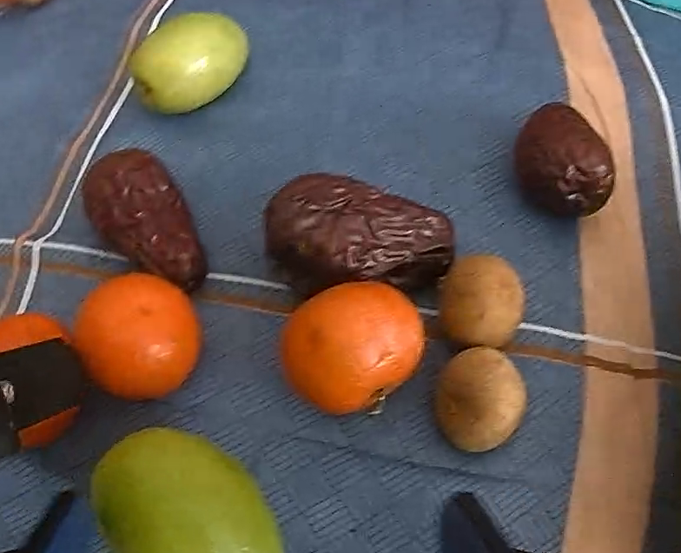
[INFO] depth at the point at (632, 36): 222 mm
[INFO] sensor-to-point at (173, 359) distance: 135 mm
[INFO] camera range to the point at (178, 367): 136 mm
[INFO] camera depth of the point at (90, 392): 149 mm
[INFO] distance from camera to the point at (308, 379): 126 mm
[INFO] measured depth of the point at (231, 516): 107 mm
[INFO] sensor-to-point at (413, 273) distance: 152 mm
